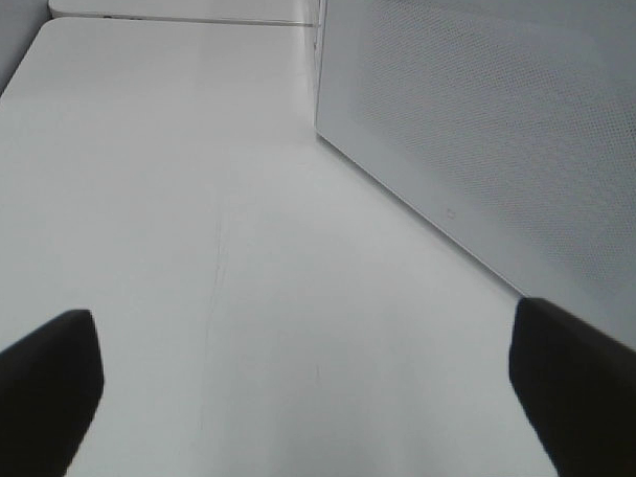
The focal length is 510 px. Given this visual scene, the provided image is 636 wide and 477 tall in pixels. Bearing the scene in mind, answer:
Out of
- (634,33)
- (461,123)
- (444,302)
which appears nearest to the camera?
(634,33)

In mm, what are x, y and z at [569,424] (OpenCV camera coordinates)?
(48, 36, 102)

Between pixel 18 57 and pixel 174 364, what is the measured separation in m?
0.484

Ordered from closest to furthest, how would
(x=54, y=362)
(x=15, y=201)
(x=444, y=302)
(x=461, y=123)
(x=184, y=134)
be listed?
(x=54, y=362)
(x=461, y=123)
(x=444, y=302)
(x=15, y=201)
(x=184, y=134)

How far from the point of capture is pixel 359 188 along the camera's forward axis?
50.8cm

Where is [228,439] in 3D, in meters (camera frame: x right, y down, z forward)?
(-0.060, 0.135, 0.355)

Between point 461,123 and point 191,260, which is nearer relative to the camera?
point 461,123

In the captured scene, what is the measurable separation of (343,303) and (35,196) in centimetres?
30.7

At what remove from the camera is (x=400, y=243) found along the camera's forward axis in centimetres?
46.8

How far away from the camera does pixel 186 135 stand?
21.54 inches

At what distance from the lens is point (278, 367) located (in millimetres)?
389

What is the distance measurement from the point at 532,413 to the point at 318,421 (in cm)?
26.9

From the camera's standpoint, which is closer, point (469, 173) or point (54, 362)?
point (54, 362)

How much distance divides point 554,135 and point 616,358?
0.281 metres

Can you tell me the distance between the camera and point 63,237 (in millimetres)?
455

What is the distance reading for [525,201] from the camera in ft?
1.256

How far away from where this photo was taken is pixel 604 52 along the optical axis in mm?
290

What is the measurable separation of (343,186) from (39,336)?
42.1cm

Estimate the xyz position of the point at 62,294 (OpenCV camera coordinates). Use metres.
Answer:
(-0.206, 0.045, 0.419)

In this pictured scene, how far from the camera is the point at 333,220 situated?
1.581 ft

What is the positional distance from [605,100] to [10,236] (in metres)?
0.468

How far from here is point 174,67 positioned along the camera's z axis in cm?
62.5
